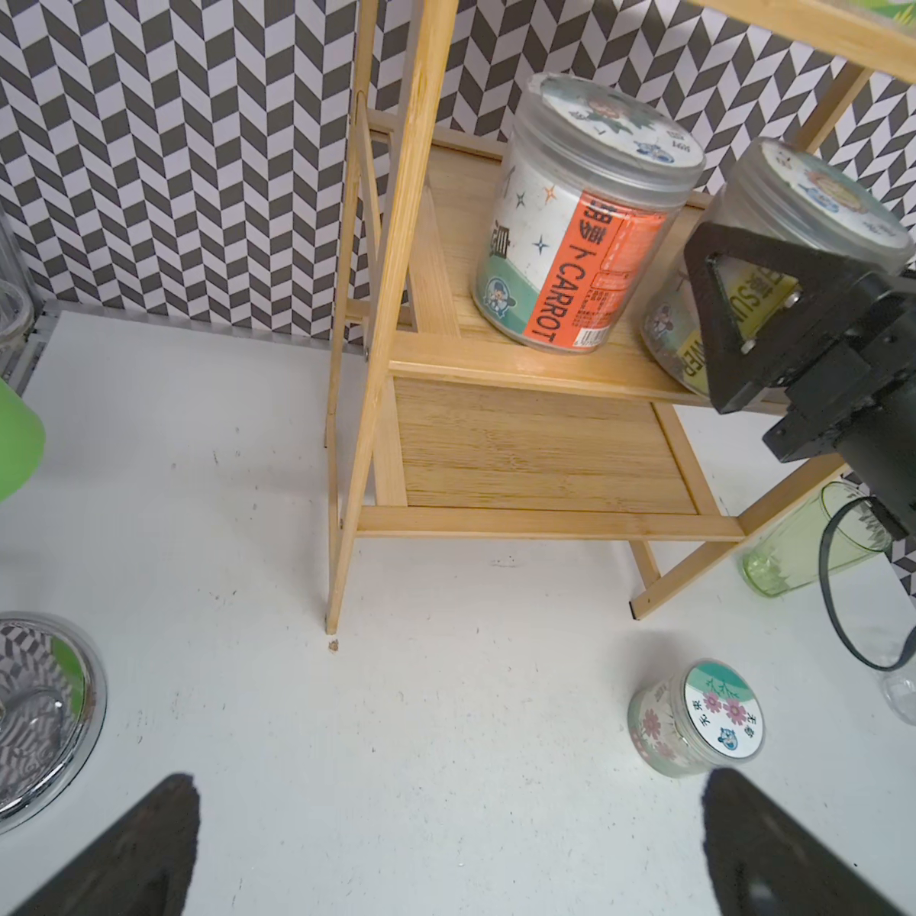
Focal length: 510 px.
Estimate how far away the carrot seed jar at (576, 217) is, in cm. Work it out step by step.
Actual size ≈ 7.2 cm
Endpoints: (501, 195), (661, 243)
Size in the image = √((661 − 501)² + (243 − 195)²) = 167 px
Depth = focal length × actual size / size in the image = 510 × 7.2 / 167 = 22.0 cm
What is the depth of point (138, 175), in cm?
50.7
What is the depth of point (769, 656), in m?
0.582
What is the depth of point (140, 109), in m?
0.466
